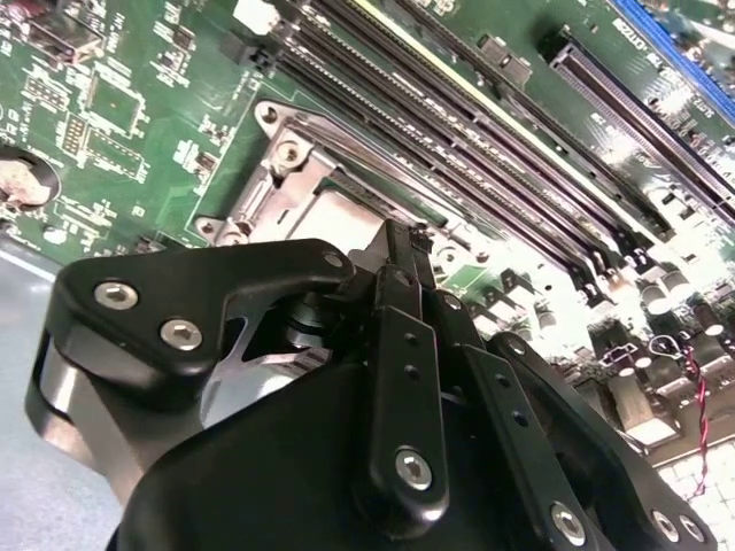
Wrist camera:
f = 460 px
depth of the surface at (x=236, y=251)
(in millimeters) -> approx. 97mm
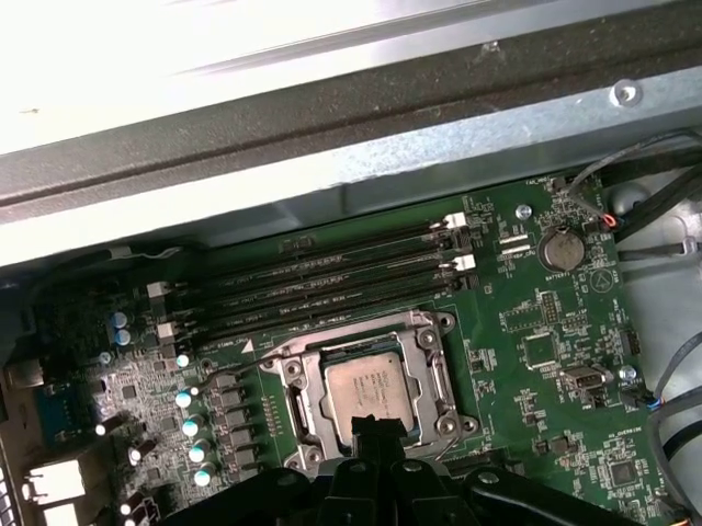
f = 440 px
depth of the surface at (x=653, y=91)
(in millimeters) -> approx. 75mm
